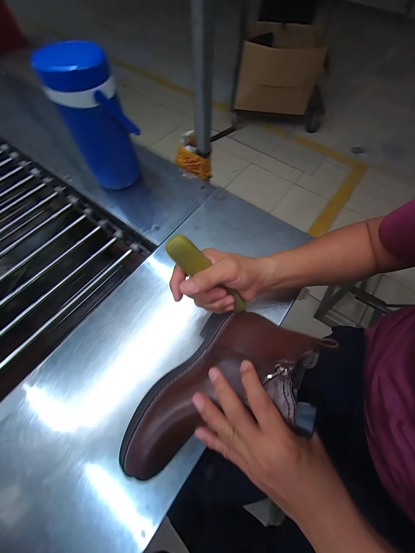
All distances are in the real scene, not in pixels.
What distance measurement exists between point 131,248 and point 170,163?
26.6 cm

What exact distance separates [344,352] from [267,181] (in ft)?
4.957

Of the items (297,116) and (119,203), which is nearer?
(119,203)

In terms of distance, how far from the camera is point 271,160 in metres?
1.713

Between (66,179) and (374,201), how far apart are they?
5.680 feet

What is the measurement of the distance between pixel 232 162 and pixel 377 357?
170.4cm

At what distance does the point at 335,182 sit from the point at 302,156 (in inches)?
13.53

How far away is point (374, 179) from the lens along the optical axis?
146.3 cm

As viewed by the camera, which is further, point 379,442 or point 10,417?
point 10,417

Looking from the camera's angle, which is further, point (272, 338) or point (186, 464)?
point (186, 464)

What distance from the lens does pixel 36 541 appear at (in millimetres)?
270

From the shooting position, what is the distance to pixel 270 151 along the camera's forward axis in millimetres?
1773

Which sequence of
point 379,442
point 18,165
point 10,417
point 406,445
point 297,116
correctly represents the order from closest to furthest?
point 406,445
point 379,442
point 10,417
point 18,165
point 297,116

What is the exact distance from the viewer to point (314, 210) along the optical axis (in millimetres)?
1657

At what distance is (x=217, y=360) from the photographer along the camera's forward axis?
27.7 cm

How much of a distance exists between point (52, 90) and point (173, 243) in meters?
0.375

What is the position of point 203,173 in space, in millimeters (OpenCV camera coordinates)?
(-12, -292, 589)

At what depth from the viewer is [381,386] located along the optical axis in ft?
0.977

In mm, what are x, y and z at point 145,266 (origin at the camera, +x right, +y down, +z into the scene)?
(-131, -21, 441)

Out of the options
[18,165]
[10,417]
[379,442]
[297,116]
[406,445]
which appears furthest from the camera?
[297,116]

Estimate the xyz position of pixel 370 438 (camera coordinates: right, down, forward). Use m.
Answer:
(0.238, 0.237, 0.303)

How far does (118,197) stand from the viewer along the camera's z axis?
539 mm

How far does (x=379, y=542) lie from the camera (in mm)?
185
